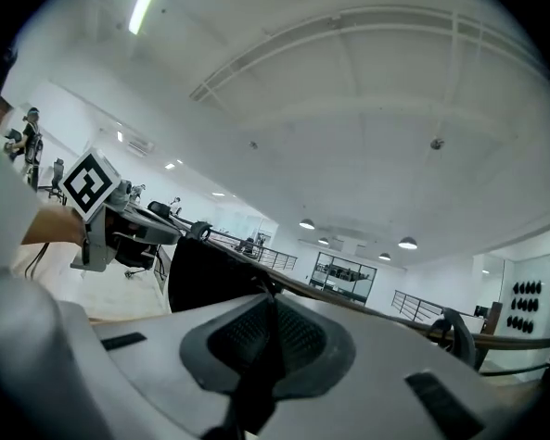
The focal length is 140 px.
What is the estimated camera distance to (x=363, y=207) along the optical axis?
12.578ft

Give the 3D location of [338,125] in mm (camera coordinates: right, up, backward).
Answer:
(1151, 1715, -2140)

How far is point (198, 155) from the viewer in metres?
2.646

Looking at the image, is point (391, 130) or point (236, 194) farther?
point (236, 194)

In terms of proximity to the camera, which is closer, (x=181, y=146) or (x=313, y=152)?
(x=181, y=146)

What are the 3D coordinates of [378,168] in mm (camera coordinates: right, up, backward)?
(2206, 1121, -2499)

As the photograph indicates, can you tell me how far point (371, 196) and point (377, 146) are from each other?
155.4 centimetres

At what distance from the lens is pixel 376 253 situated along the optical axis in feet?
16.639

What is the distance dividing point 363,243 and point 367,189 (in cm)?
306.2

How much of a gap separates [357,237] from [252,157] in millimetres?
5030

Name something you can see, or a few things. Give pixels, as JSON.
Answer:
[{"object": "bag", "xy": [208, 273]}]

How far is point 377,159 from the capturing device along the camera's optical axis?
7.738ft

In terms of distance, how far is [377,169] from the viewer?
2.565m

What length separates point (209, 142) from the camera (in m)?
2.672

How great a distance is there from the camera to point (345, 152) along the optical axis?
2.581 meters

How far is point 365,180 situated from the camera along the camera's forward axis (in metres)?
2.956

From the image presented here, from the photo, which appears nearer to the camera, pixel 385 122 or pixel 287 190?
pixel 385 122

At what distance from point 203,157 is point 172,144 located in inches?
28.11
